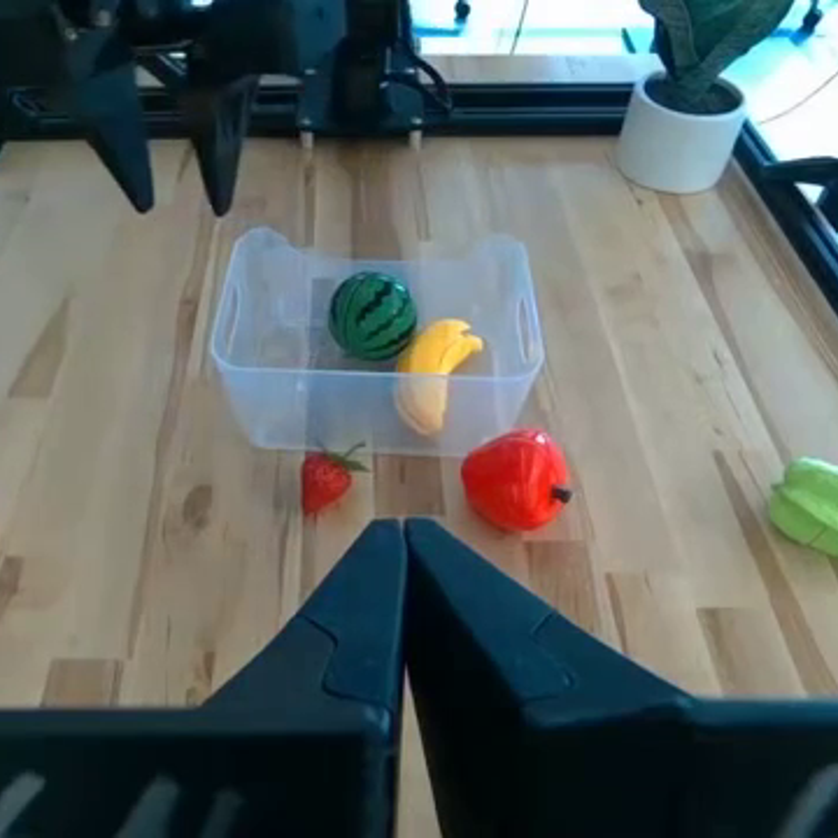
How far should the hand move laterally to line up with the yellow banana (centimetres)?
right by 6.1 cm
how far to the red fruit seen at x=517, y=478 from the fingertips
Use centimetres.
33.8 cm
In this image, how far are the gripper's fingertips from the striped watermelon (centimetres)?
42.8 cm
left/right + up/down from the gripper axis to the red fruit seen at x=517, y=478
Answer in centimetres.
right by 9.3 cm; down by 12.7 cm
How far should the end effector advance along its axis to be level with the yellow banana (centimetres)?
38.8 cm
